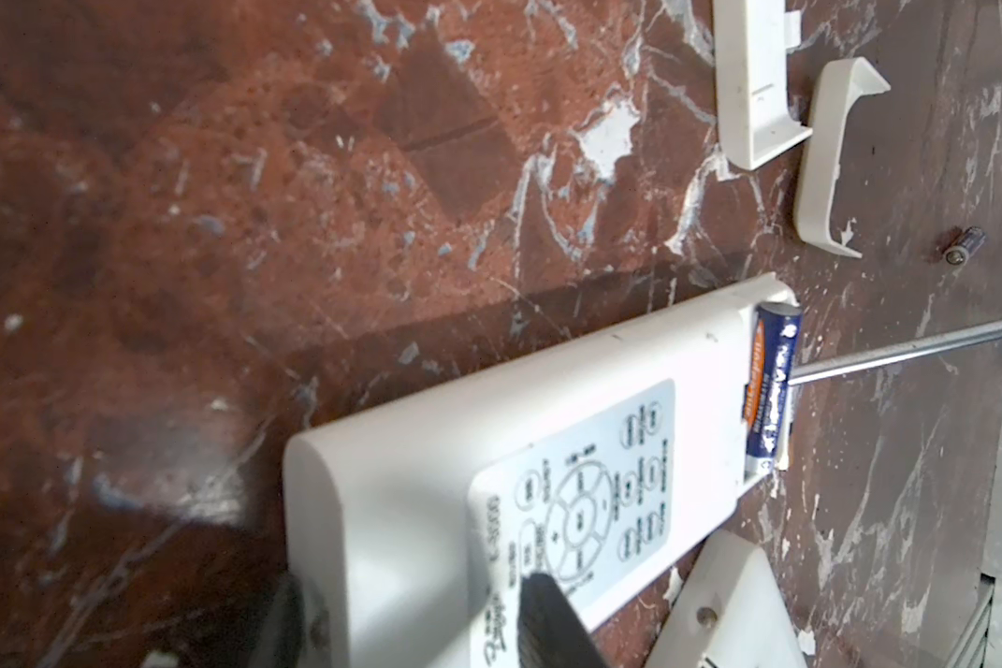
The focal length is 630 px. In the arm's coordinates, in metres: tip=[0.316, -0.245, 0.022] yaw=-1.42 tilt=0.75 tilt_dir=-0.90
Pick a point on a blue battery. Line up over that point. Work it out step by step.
Blue battery: at (776, 314)
Where the gripper would land: (403, 616)
Offset right in the picture ~ 0.104 m
Offset up in the picture ~ 0.031 m
Picture right, in the arm's axes = (cos(yaw), sin(yaw)) = (cos(-1.42), sin(-1.42)) = (0.150, -0.989)
Picture up, in the arm's axes = (-sin(yaw), cos(yaw)) = (0.989, 0.150)
Move = offset right * picture right + offset up * picture up = 0.104 * (0.150, -0.989) + 0.031 * (0.989, 0.150) = (0.046, -0.098) m
Target = tip + move = (0.316, -0.245) + (0.046, -0.098) = (0.362, -0.343) m
Distance to move = sqrt(0.046**2 + (-0.098)**2) = 0.108 m
Already lined up (within 0.02 m)? 0.108 >= 0.02, so no
